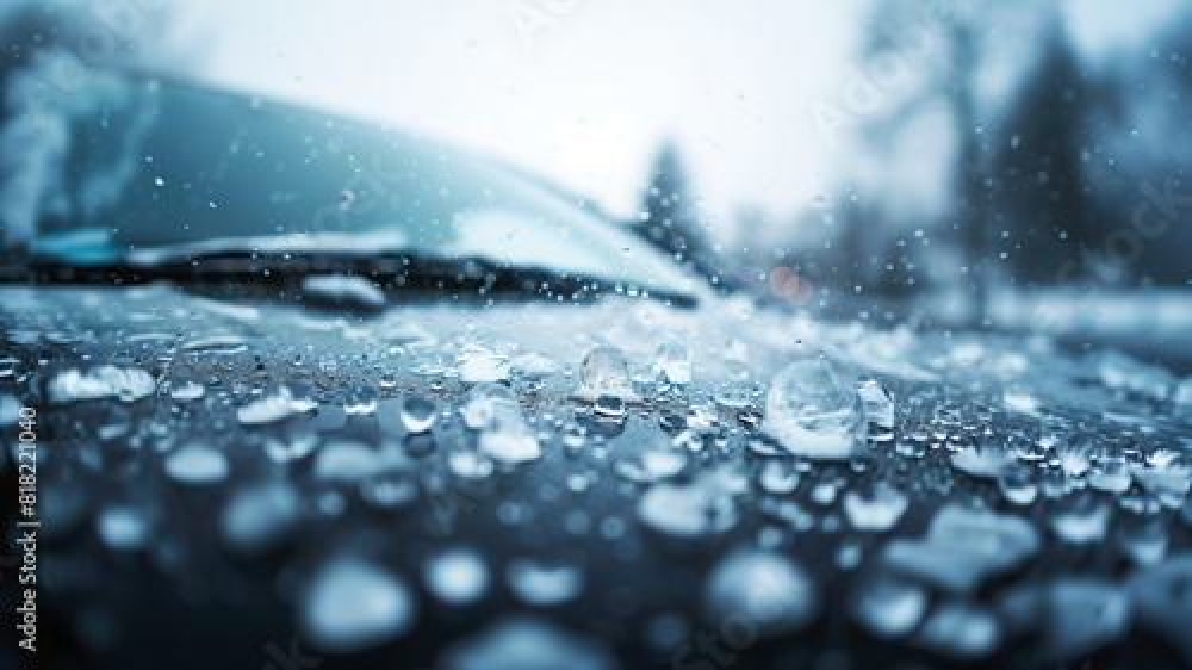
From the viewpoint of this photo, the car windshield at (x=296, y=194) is 33.0 inches away.
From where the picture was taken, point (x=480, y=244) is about 33.8 inches away.
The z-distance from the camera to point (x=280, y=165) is 33.3 inches.
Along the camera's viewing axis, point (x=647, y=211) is 36.2 inches out.
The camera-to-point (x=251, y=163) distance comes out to 33.3 inches.
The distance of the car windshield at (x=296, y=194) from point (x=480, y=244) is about 9.3 inches.
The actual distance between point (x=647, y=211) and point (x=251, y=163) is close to 20.4 inches.
